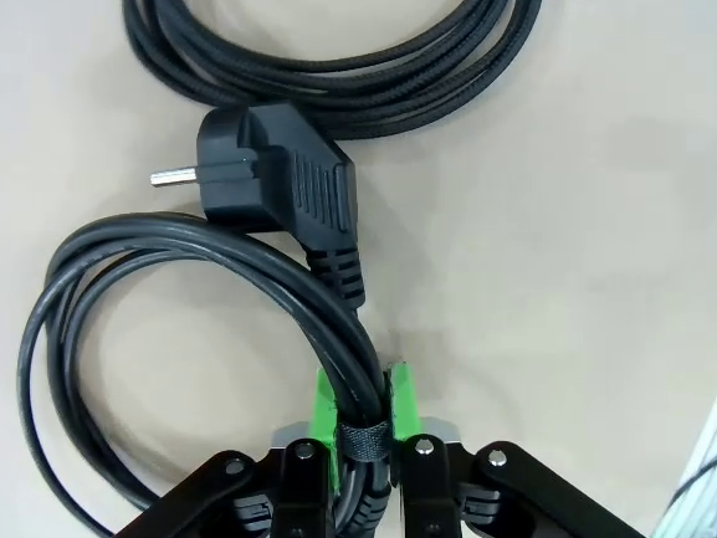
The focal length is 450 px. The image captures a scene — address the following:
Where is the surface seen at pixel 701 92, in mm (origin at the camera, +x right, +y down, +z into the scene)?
(140, -73, 136)

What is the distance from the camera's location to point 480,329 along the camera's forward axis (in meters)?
0.158

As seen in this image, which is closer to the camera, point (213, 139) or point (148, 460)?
point (213, 139)

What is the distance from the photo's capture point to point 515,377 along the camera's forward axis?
0.162m

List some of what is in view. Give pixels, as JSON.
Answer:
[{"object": "cable", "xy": [195, 240]}]

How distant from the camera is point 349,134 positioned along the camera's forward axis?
0.138 m

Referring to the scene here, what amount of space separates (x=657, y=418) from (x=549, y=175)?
12.4cm

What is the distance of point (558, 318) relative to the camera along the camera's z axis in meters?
0.157

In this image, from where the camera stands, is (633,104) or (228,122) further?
(633,104)

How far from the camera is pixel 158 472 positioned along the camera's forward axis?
17.6cm

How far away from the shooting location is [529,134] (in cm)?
14.3

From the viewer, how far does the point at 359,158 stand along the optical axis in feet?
0.481

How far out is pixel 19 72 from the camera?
0.458 ft

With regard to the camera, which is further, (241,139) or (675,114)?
(675,114)

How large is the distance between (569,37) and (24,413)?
265 millimetres

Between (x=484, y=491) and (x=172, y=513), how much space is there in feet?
0.238

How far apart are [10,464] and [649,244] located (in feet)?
1.096

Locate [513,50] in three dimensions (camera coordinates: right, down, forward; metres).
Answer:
(0.049, -0.070, 0.126)
